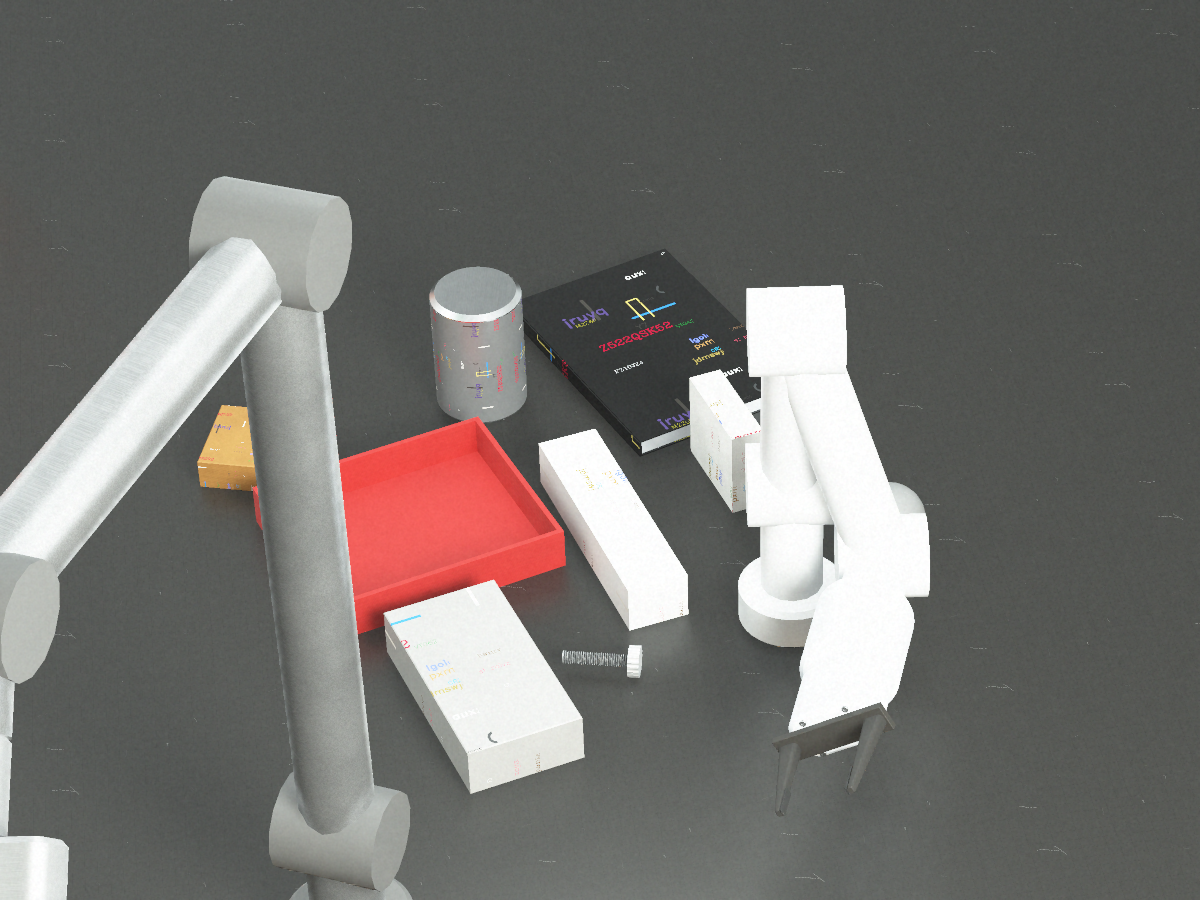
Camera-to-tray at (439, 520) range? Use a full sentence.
Along the camera's viewing axis, the tray at (439, 520) is 9.3 feet out.
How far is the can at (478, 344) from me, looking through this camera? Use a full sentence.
The estimated depth of the can at (478, 344) from the camera is 9.4 feet.
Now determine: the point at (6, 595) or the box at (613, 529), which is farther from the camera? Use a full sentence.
Ranking the point at (6, 595) and the box at (613, 529) by depth, the farther comes out as the box at (613, 529).
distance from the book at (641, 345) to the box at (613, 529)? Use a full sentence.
distance from the book at (641, 345) to the box at (613, 529) is roughly 0.9 feet
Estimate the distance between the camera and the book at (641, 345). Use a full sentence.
Looking through the camera, the book at (641, 345) is about 9.8 feet away.
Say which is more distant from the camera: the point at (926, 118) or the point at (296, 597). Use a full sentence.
Of the point at (926, 118) and the point at (296, 597), the more remote from the camera is the point at (926, 118).
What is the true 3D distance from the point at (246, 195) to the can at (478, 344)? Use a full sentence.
The vector from the point at (246, 195) to the can at (478, 344) has a length of 2.6 feet.
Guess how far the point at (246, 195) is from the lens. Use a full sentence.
In this image, the depth of the point at (246, 195) is roughly 6.8 feet.
